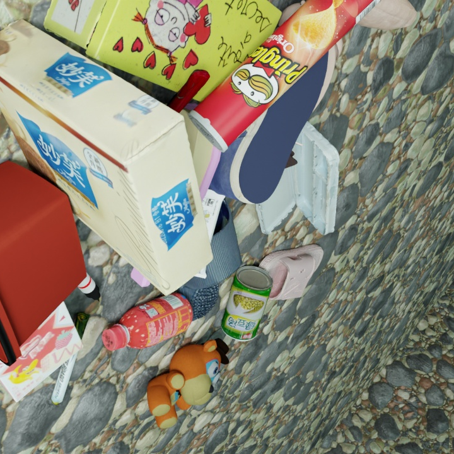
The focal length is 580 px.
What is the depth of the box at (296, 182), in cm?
89.9
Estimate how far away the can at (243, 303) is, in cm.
101.1
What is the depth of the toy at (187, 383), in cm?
97.6
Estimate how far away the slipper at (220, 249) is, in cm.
83.9
